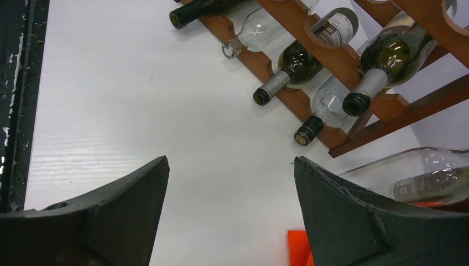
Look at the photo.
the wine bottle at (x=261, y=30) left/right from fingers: right 0.05 m
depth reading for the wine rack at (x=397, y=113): 0.32 m
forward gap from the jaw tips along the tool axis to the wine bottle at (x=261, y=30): 0.33 m
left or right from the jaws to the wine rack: right
